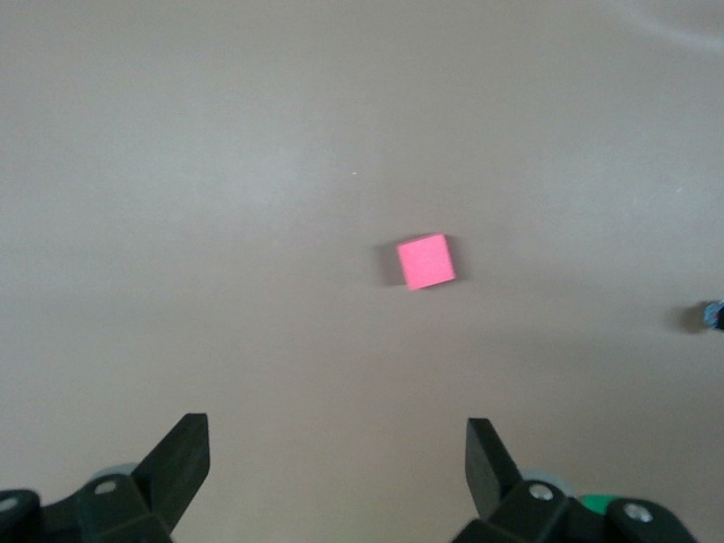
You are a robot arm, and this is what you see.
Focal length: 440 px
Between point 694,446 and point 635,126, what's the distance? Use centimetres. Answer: 45.7
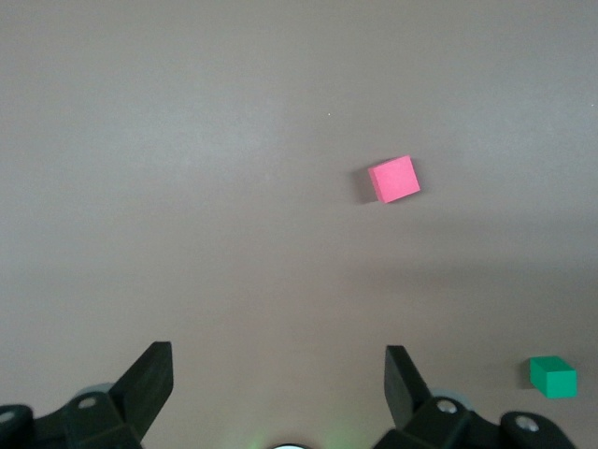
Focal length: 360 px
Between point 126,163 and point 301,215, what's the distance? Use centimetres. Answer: 32.8
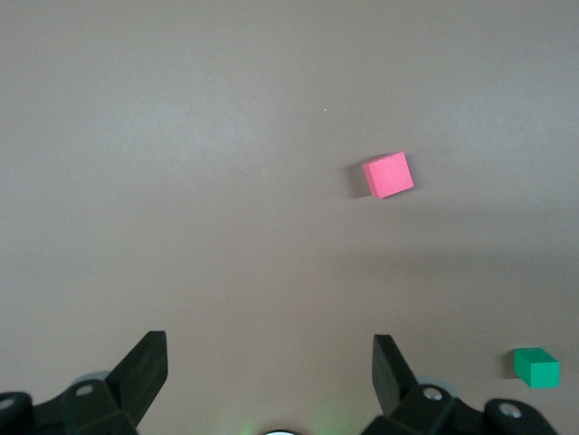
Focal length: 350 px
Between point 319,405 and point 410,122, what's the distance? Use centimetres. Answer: 56.8
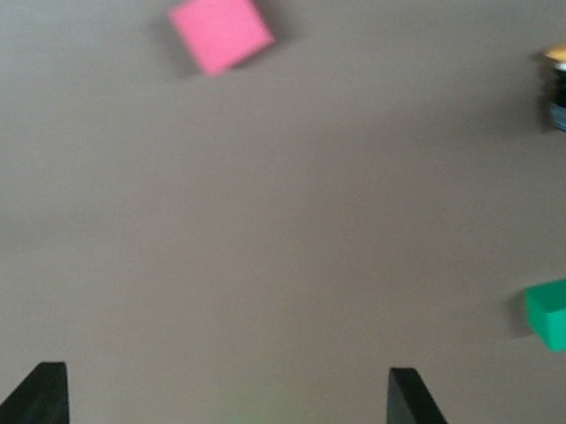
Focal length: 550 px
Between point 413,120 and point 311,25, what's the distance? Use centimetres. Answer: 13.4
